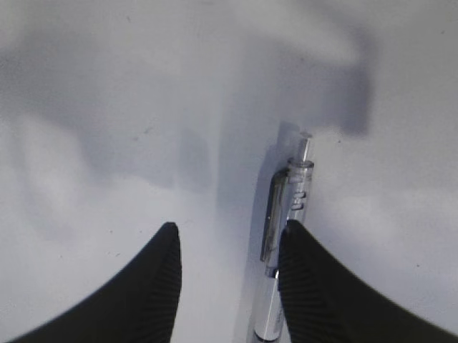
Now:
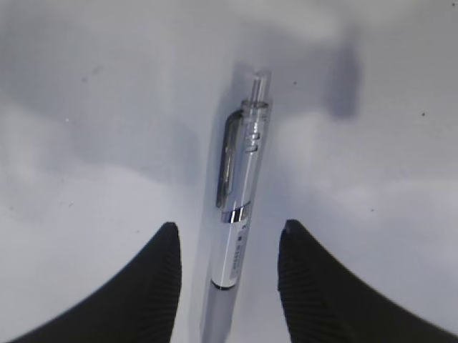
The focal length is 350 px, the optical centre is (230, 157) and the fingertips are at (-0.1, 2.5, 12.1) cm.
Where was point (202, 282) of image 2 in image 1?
[245, 331]
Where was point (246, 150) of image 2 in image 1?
[292, 208]
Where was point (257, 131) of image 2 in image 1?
[303, 190]
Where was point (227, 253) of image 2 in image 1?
[271, 307]
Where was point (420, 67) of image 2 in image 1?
out of view
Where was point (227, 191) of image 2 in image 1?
[271, 246]
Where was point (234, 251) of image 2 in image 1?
[278, 305]
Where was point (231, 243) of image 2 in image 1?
[275, 297]
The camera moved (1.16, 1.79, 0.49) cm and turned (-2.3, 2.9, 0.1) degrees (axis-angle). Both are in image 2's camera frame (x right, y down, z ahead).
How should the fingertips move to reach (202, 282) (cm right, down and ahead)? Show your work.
Same point in image 1: (245, 331)
Lens distortion: small
Corrected for the turn = (245, 331) rotated by (2.3, -2.9, -0.1) degrees = (227, 314)
Shift in y = 314 − 282 = 32 px
Pixels from centre = 314 − 157 = 157 px
Depth = (focal length × move down − pixels from centre × move ahead) ÷ shift = (350 × 1.79 − 157 × 0.49) ÷ 32 = (626.5 − 76.93) ÷ 32 = 549.57 ÷ 32 = 17.2 cm
Right of the camera = (x − centre x) × depth ÷ focal length = (202 − 230) × 17.2 ÷ 350 = -1.4 cm
Down from the camera = (y − centre y) × depth ÷ focal length = (282 − 157) × 17.2 ÷ 350 = 6.1 cm
Offset = (right, down, depth) − fingertips = (-1.4, 6.1, 17.2) − (-0.1, 2.5, 12.1) = (-1.3, 3.6, 5.1) cm
Is that point where the fingertips would close? no
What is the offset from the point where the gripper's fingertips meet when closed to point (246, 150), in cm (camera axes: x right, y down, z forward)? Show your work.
Same point in image 1: (292, 208)
Lens distortion: small
Corrected for the turn = (292, 208) rotated by (2.3, -2.9, -0.1) degrees = (274, 193)
Shift in y = 193 − 150 = 43 px
Pixels from centre = 193 − 157 = 36 px
Depth = (focal length × move down − pixels from centre × move ahead) ÷ shift = (350 × 1.79 − 36 × 0.49) ÷ 43 = (626.5 − 17.64) ÷ 43 = 608.86 ÷ 43 = 14.2 cm
Right of the camera = (x − centre x) × depth ÷ focal length = (246 − 230) × 14.2 ÷ 350 = 0.6 cm
Down from the camera = (y − centre y) × depth ÷ focal length = (150 − 157) × 14.2 ÷ 350 = -0.3 cm
Offset = (right, down, depth) − fingertips = (0.6, -0.3, 14.2) − (-0.1, 2.5, 12.1) = (0.7, -2.8, 2.1) cm
Is that point where the fingertips would close? no
